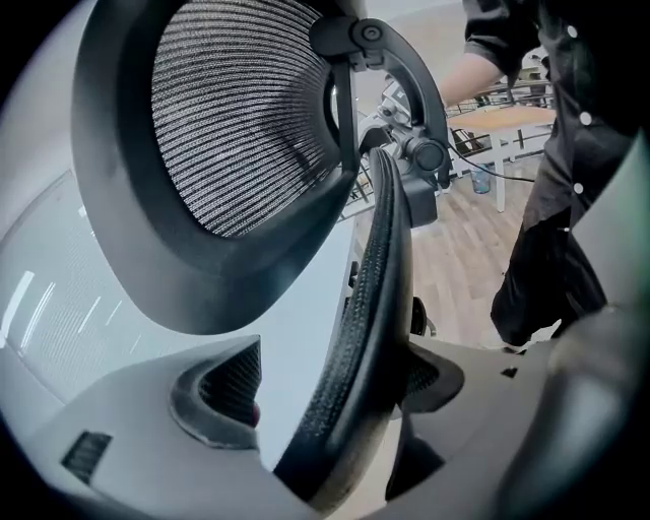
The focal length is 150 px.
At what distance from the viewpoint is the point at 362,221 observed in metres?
2.024

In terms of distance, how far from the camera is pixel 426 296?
90.3cm

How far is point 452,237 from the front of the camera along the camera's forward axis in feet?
3.402

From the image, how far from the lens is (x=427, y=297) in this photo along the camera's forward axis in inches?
35.21

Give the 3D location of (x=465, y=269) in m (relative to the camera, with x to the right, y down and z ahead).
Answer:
(0.931, 0.065, 0.821)

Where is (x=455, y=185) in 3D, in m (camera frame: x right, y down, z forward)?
(1.498, -0.872, 1.369)

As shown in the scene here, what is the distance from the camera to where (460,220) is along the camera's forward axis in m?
1.071

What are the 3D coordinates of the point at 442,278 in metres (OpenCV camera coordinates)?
(0.788, 0.129, 0.900)

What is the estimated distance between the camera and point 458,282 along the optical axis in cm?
80.5

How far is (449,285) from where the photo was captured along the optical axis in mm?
836

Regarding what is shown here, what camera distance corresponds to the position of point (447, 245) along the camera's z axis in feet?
3.365

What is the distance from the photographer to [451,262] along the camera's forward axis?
0.922m
